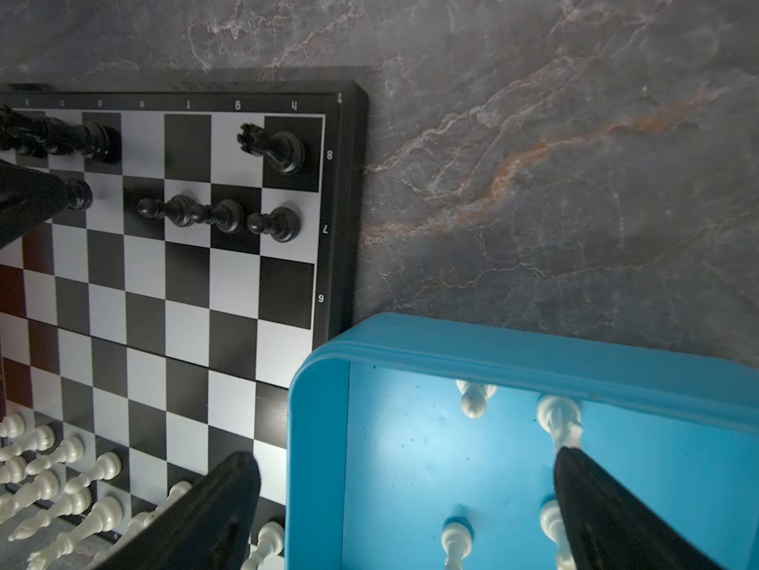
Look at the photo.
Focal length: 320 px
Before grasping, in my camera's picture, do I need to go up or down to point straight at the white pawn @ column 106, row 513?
down
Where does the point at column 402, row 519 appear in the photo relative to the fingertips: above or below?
below
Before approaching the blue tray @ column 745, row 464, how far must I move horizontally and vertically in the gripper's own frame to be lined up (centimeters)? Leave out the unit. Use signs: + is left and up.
[-13.9, -3.1]
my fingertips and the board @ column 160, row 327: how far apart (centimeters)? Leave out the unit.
17.2
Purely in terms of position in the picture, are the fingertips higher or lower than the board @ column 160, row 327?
lower
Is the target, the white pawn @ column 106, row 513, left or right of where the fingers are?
left
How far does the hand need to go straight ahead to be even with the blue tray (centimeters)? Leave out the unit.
2.1
